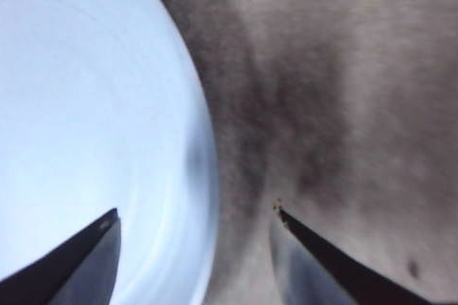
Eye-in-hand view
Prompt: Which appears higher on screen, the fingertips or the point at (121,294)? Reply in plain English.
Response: The fingertips are higher in the image.

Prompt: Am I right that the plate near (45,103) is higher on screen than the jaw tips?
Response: Yes.

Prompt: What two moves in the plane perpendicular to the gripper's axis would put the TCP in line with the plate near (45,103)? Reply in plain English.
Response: Shift 63mm left and 20mm up.

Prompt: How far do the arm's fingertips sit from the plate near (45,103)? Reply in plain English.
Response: The gap is 95mm.

